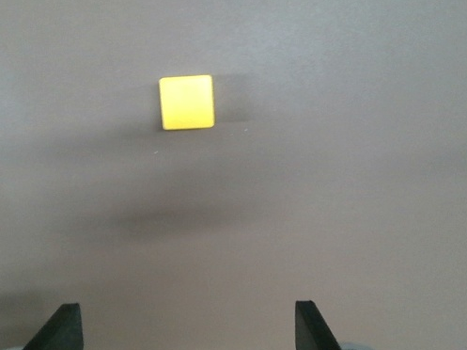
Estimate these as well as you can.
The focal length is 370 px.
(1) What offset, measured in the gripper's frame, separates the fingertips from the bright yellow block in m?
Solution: left by 0.013 meters, up by 0.116 meters, forward by 0.207 meters
